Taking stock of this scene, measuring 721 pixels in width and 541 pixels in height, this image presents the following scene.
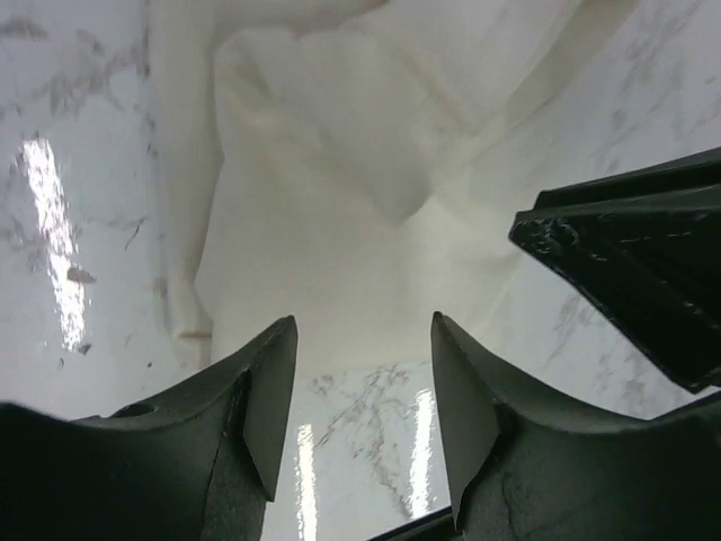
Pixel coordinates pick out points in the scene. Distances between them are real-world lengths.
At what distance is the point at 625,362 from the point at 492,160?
0.247m

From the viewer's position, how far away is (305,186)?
0.701 feet

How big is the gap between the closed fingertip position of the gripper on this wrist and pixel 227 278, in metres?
0.091

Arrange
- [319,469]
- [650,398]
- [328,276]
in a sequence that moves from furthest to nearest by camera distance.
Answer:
[650,398], [319,469], [328,276]

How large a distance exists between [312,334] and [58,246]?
121mm

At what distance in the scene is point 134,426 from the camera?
62 mm

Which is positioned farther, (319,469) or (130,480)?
(319,469)

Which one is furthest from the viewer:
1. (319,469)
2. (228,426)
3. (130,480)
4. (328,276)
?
(319,469)

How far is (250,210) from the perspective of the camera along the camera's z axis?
0.676 feet

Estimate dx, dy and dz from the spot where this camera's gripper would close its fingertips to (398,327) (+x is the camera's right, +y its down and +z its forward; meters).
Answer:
(0.020, 0.014, 0.111)

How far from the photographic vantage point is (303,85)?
0.620 feet

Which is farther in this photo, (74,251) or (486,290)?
(486,290)

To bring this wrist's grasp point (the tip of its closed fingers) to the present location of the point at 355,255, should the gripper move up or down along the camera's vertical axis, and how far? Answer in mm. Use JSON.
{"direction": "up", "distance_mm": 28}

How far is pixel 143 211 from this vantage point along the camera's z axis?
18.7 cm

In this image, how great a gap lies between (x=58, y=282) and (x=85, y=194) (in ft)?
0.126

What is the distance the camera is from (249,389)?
0.298 ft

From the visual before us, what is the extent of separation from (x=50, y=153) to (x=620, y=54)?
31.5 cm

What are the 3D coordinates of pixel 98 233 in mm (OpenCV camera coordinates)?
(-111, -16, 182)

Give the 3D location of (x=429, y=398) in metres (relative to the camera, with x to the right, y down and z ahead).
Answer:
(0.042, 0.084, 0.292)

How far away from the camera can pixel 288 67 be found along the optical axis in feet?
0.633

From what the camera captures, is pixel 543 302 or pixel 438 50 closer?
pixel 438 50

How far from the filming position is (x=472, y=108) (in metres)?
0.187

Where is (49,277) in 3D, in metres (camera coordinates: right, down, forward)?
(-0.130, 0.002, 0.179)

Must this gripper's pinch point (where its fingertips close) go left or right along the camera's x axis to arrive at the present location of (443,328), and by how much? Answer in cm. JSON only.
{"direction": "right", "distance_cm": 2.4}

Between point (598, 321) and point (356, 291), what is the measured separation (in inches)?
8.67

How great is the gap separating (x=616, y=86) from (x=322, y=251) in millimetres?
222

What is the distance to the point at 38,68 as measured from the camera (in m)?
0.158
